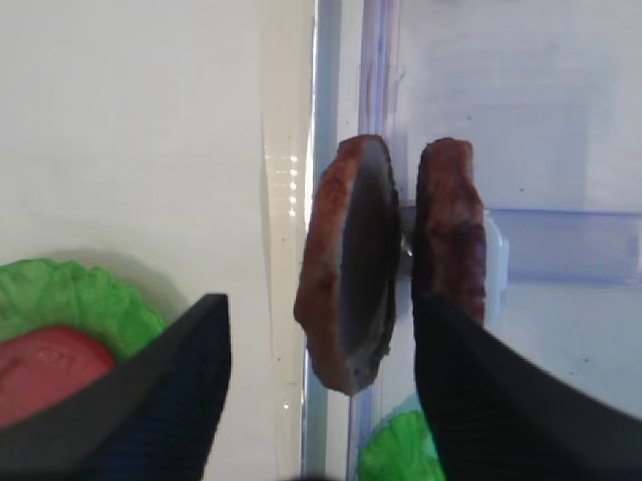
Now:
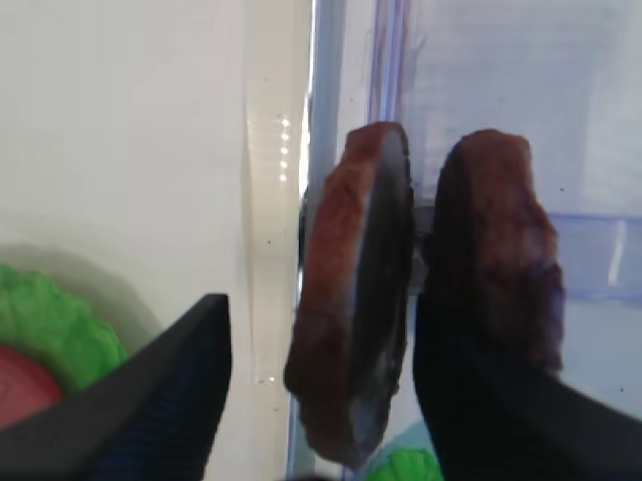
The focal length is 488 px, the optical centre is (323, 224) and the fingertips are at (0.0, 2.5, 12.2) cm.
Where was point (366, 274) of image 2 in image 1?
[352, 238]
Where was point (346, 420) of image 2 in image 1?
[337, 343]
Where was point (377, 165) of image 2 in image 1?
[359, 162]
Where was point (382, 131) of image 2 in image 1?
[364, 140]
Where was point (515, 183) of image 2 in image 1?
[455, 171]
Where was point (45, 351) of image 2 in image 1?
[103, 331]
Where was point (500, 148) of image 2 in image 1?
[448, 149]
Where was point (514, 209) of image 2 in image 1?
[452, 188]
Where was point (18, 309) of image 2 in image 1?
[82, 298]
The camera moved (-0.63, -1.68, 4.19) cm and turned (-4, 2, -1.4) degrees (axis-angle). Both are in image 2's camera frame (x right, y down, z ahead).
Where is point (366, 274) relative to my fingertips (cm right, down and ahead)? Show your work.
In image 1: (352, 238)
Lens distortion: small
With the camera's turn undone = (352, 238) rotated by (4, -2, 1.4) degrees = (335, 204)
Shift in y = 204 − 274 = -70 px
Pixels from centre = 204 − 224 = -20 px
Depth = (focal length × move down − pixels from centre × move ahead) / shift = (488 × (-1.68) − (-20) × 4.19) / (-70) = (-819.84 − (-83.8)) / (-70) = -736.04 / (-70) = 10.5 cm
Right of the camera = (x − centre x) × depth / focal length = (366 − 323) × 10.5 / 488 = 0.9 cm
Down from the camera = (y − centre y) × depth / focal length = (274 − 224) × 10.5 / 488 = 1.1 cm
From the fingertips = (right, down, depth) − fingertips = (0.9, 1.1, 10.5) − (0.0, 2.5, 12.2) = (0.9, -1.4, -1.7) cm
Between the fingers? no
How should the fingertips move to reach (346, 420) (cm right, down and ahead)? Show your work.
In image 1: (337, 343)
Lens distortion: small
With the camera's turn undone = (337, 343) rotated by (4, -2, 1.4) degrees = (317, 308)
Shift in y = 308 − 420 = -112 px
Pixels from centre = 308 − 224 = 84 px
Depth = (focal length × move down − pixels from centre × move ahead) / shift = (488 × (-1.68) − 84 × 4.19) / (-112) = (-819.84 − 351.96) / (-112) = -1171.8 / (-112) = 10.5 cm
Right of the camera = (x − centre x) × depth / focal length = (346 − 323) × 10.5 / 488 = 0.5 cm
Down from the camera = (y − centre y) × depth / focal length = (420 − 224) × 10.5 / 488 = 4.2 cm
From the fingertips = (right, down, depth) − fingertips = (0.5, 4.2, 10.5) − (0.0, 2.5, 12.2) = (0.5, 1.7, -1.7) cm
Between the fingers? yes
